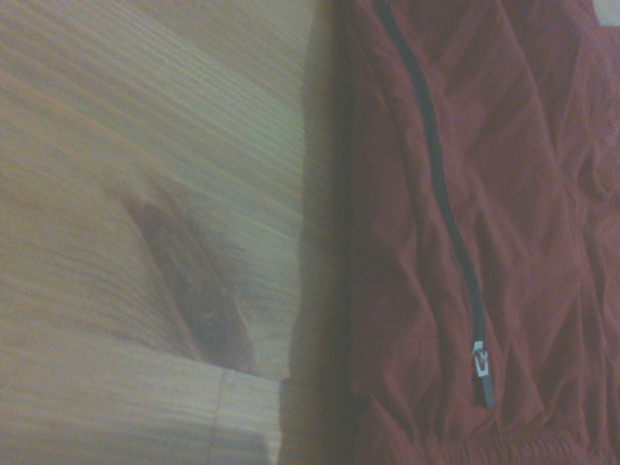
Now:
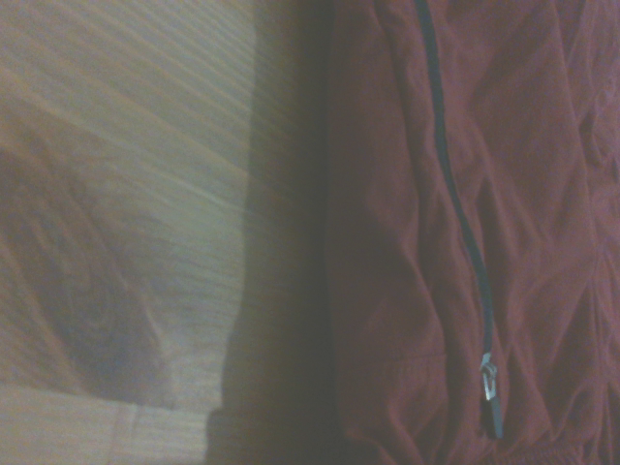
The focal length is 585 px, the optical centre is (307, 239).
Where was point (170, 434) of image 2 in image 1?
[256, 393]
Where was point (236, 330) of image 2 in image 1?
[297, 326]
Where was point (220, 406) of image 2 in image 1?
[288, 377]
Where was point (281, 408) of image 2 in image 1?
[331, 384]
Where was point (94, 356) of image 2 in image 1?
[207, 336]
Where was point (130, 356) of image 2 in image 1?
[228, 338]
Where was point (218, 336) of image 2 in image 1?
[285, 329]
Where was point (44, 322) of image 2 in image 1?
[177, 312]
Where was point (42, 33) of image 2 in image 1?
[170, 131]
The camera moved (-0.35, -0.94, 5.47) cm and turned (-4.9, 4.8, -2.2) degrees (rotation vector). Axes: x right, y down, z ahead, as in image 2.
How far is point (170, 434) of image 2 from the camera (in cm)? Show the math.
Same point in image 1: (256, 393)
Lens distortion: small
With the camera's turn undone = (256, 393) rotated by (4.9, -4.8, 2.2) degrees = (203, 339)
Shift in y = 339 - 434 = -95 px
Pixels from centre = 339 - 239 = 100 px
Depth = (focal length × move down - pixels from centre × move ahead) / shift = (585 × (-0.94) - 100 × 5.47) / (-95) = (-549.9 - 547) / (-95) = -1096.9 / (-95) = 11.5 cm
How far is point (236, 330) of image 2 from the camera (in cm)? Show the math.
Same point in image 1: (297, 326)
Lens distortion: small
With the camera's turn undone = (297, 326) rotated by (4.9, -4.8, 2.2) degrees = (246, 274)
Shift in y = 274 - 330 = -56 px
Pixels from centre = 274 - 239 = 35 px
Depth = (focal length × move down - pixels from centre × move ahead) / shift = (585 × (-0.94) - 35 × 5.47) / (-56) = (-549.9 - 191.45) / (-56) = -741.35 / (-56) = 13.2 cm
